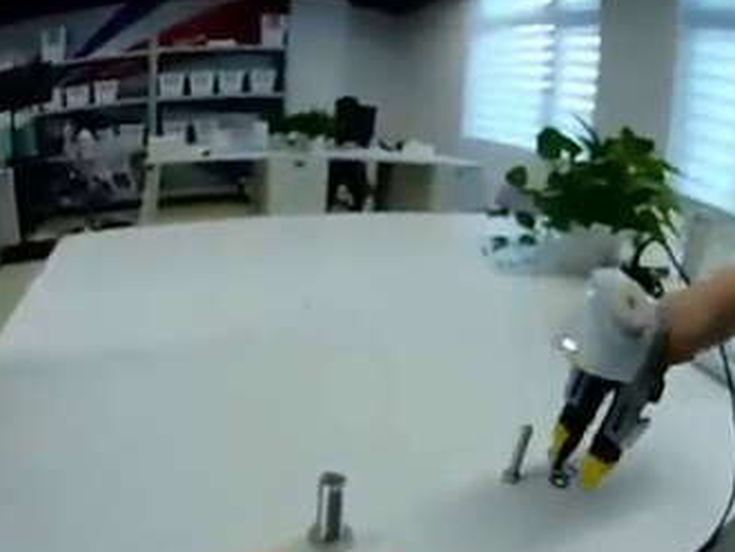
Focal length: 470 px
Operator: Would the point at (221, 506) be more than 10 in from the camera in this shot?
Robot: yes
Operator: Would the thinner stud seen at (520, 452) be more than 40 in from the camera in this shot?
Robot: no
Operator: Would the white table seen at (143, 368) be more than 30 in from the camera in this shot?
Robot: no
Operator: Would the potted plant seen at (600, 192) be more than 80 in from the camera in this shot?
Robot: no
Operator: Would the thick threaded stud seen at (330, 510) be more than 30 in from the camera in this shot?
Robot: no
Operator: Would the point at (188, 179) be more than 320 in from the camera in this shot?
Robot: no
